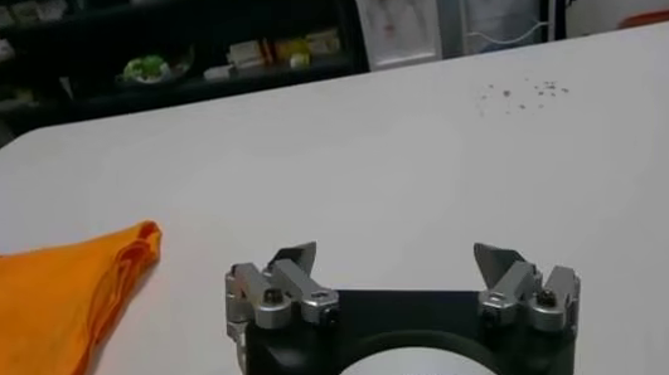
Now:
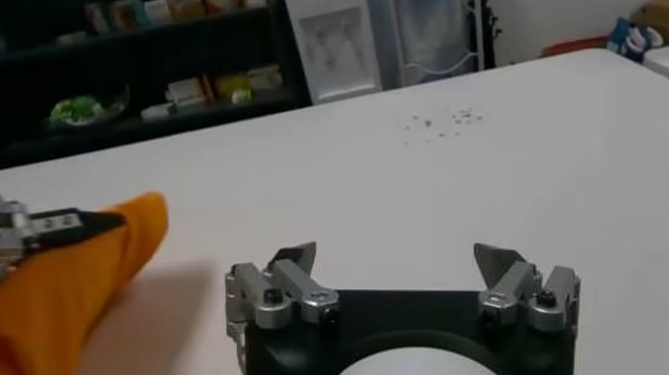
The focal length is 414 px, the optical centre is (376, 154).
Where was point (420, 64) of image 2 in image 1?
[483, 33]
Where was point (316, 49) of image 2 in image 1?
[377, 14]
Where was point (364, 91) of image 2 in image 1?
[424, 59]
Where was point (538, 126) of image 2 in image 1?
[636, 102]
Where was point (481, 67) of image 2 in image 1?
[551, 38]
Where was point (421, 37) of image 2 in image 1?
[486, 3]
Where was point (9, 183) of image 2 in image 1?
[89, 134]
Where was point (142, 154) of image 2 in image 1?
[209, 112]
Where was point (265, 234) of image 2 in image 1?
[332, 201]
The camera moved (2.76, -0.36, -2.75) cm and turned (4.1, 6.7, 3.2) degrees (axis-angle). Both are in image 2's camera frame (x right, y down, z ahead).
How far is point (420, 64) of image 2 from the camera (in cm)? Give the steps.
Match in image 1: (483, 33)
Lens distortion: small
With the camera's turn undone = (483, 33) rotated by (-4.1, -6.7, -3.2) degrees = (425, 63)
Parallax in x = 425 - 420 = 5 px, too small to triangulate
Estimated depth ≈ 205.0 cm
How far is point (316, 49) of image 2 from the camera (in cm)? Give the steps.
Match in image 1: (377, 14)
Lens distortion: small
With the camera's turn undone = (377, 14) rotated by (-4.1, -6.7, -3.2) degrees = (322, 47)
Parallax in x = 322 - 316 = 6 px, too small to triangulate
Estimated depth ≈ 163.0 cm
